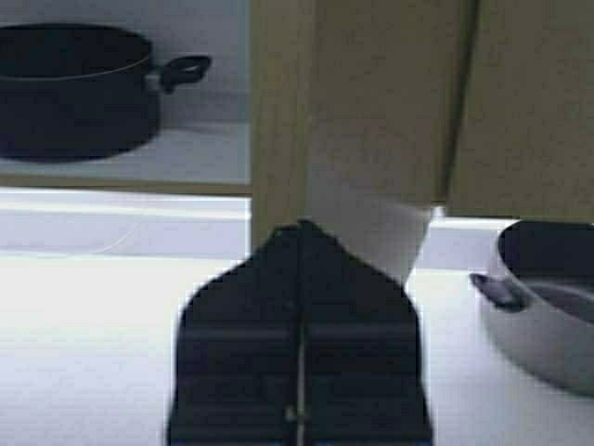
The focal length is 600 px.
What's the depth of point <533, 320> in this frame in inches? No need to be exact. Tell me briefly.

Point <533, 320> sits about 31 in away.

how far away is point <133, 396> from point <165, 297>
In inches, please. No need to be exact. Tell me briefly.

Estimated: 7 in.

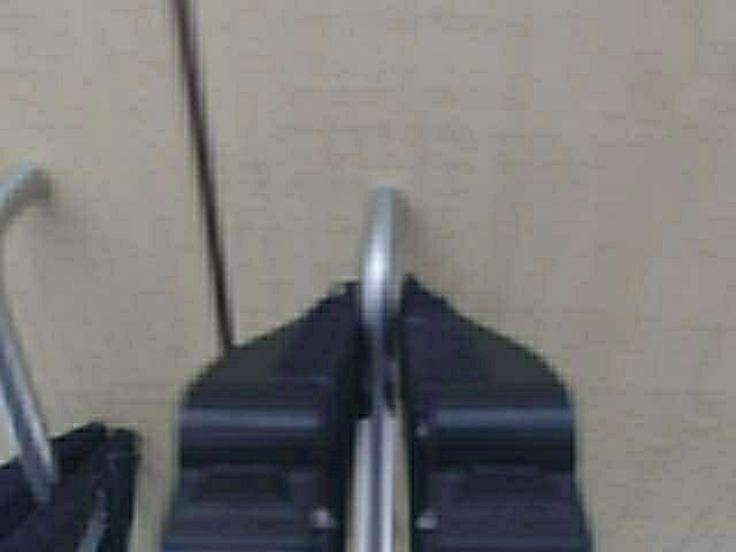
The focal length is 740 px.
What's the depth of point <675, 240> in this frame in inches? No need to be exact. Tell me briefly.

Point <675, 240> sits about 6 in away.

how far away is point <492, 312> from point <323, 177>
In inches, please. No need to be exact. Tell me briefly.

Estimated: 2 in.

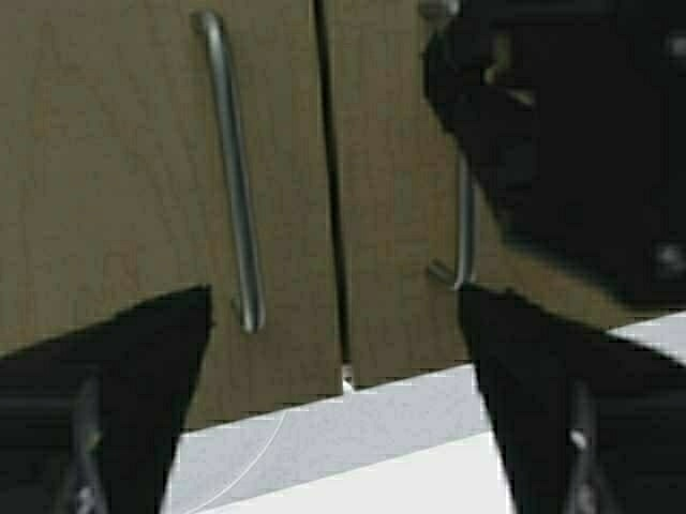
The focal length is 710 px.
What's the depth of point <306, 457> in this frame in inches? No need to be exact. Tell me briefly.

Point <306, 457> sits about 26 in away.

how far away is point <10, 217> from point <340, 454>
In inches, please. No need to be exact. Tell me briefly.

Estimated: 20 in.

